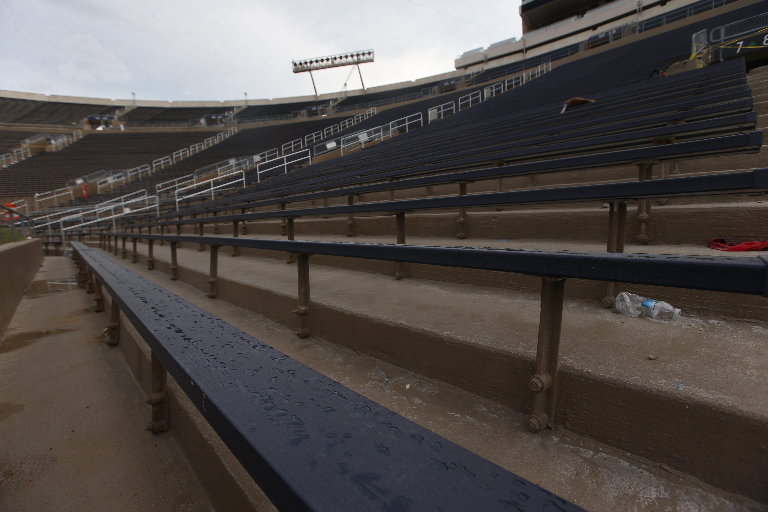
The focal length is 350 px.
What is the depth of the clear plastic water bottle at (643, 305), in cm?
110.7
